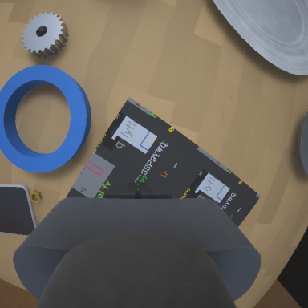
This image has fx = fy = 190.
(1) I need to know: is the gear seen at (49, 39) nearer the camera than the nut seen at (34, 198) is? (Y/N)
Solution: Y
(2) Is distance camera to the surface at (73, 16) smaller than 80 millimetres? (Y/N)
Solution: N
(3) The book seen at (160, 164) — depth? (in mm) No need to be exact. Leave out the unit.
Solution: 184
(4) What depth does the camera see the surface at (53, 54) at? (in mm) No need to be exact. Leave out the unit.
Solution: 167
(5) What's the range from the camera to the surface at (212, 46)? (in mm) No need to be exact. Leave out the unit.
Solution: 190
